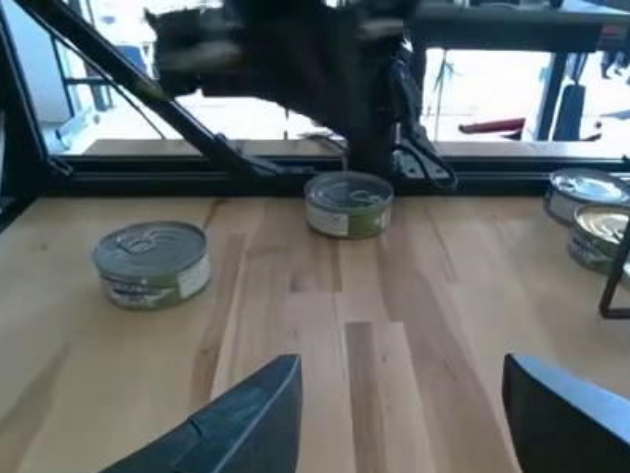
Query: To slide the teal-banded tin located at column 149, row 259 away from the centre of the photo, which side of it should I push, right or left?
Result: right
Query: Does the teal-banded tin located at column 149, row 259 come before or after the image centre in a right-to-left scan?
Result: after
